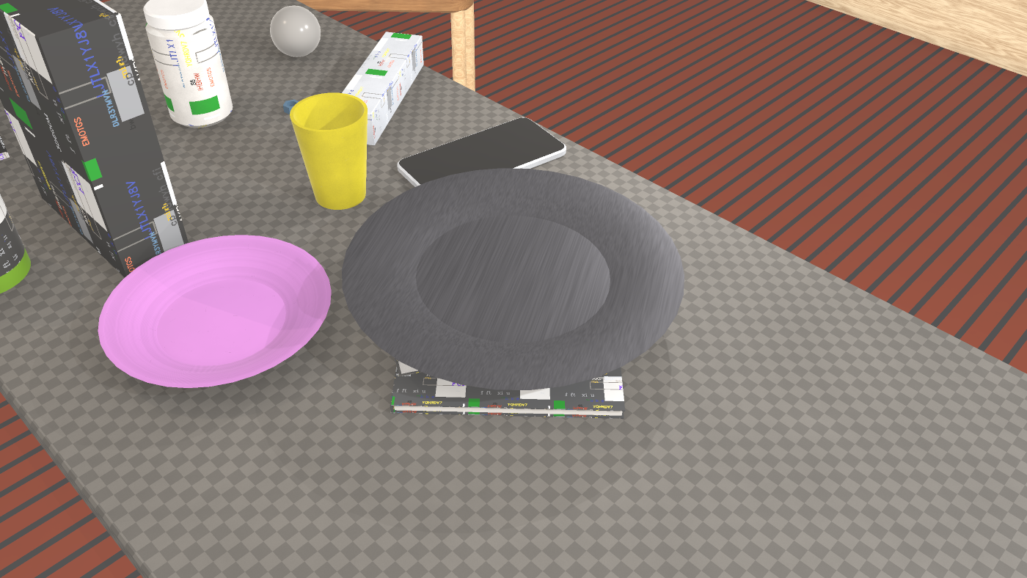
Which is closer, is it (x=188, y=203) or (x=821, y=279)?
(x=821, y=279)

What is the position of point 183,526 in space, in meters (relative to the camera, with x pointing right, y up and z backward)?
(-0.210, -0.150, -0.548)

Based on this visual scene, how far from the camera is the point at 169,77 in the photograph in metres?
0.862

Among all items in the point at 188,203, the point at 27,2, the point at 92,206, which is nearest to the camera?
the point at 27,2

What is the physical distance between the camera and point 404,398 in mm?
619

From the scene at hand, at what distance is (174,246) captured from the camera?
2.421 ft

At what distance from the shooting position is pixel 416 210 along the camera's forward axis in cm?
73.8

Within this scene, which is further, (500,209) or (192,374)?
(500,209)

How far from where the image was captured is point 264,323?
2.234 feet

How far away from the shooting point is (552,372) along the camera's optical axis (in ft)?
1.962

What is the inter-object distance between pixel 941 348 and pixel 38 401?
2.235ft

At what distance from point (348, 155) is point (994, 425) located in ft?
1.817

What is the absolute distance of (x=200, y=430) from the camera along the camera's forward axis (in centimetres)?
60.6

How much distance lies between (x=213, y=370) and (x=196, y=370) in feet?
0.041

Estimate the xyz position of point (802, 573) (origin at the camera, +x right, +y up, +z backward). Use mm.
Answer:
(177, -175, -530)

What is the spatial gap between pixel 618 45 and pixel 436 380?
2.075 metres

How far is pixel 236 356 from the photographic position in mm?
654
